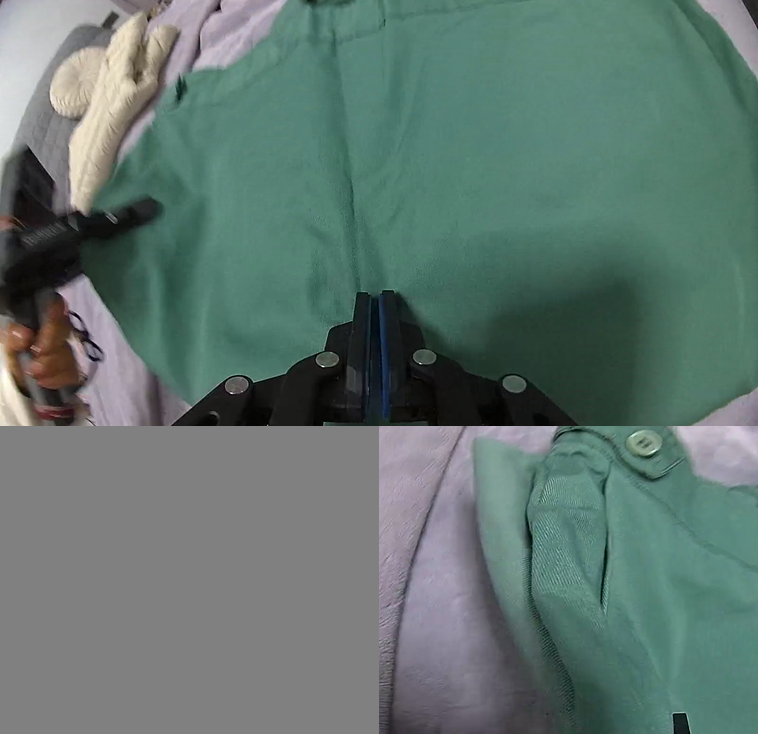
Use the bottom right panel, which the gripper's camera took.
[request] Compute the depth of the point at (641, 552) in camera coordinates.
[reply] 160 mm or so.
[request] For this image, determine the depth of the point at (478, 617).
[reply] I'd estimate 153 mm.
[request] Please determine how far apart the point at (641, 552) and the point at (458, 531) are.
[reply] roughly 88 mm
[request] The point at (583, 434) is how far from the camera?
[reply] Roughly 173 mm.
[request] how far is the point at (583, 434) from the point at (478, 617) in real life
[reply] Best guess: 105 mm.
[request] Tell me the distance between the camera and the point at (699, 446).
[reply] 211 mm from the camera.
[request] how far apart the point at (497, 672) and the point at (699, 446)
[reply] About 186 mm.
